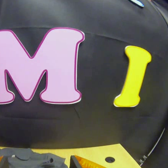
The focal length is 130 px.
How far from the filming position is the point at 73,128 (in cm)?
51.5

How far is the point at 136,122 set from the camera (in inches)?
24.73

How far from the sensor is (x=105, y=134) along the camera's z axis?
0.597 m

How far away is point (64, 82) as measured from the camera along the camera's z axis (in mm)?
422

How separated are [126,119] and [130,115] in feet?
0.097

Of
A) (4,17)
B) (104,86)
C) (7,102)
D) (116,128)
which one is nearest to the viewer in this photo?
(4,17)

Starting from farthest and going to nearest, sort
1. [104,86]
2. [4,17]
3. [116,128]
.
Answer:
[116,128] → [104,86] → [4,17]

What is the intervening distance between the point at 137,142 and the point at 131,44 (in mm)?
657

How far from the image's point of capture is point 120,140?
2.171ft

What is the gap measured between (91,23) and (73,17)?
0.210 ft

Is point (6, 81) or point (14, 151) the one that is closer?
point (6, 81)

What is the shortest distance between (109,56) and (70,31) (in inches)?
6.72

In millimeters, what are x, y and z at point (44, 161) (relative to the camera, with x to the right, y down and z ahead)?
(-149, 385, 417)

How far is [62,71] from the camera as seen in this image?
1.342 ft

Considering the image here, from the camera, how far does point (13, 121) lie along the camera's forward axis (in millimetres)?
411

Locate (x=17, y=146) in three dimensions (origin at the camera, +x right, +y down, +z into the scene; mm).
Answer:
(-324, 365, 476)

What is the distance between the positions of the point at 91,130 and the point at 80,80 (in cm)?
29.1

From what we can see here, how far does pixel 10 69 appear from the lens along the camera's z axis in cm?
34.7

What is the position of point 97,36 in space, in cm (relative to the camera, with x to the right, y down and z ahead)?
(6.3, -19.3, 41.6)

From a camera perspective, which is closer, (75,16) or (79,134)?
(75,16)

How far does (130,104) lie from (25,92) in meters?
0.468

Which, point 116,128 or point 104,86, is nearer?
point 104,86

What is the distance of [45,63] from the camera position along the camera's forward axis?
0.383 m
